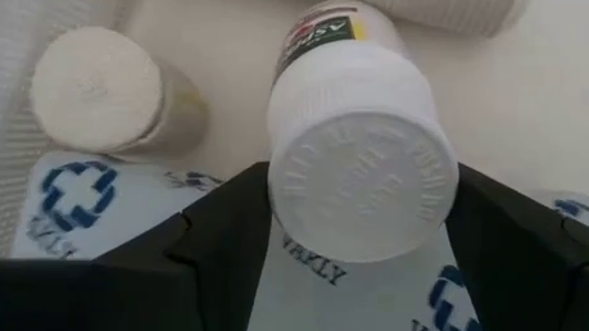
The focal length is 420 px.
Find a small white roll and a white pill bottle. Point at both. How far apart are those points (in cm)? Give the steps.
Small white roll: at (121, 107), depth ~ 14.8 cm
White pill bottle: at (362, 180), depth ~ 9.4 cm
Gap in the image plane ~ 8.2 cm
Depth gap = 14.8 - 9.4 = 5.4 cm
Total distance = sqrt(gap in the image plane**2 + depth gap**2) = sqrt(8.2**2 + 5.4**2) = 9.8 cm
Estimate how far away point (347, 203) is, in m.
0.10
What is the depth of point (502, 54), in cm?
18.2
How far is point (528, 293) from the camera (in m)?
0.08
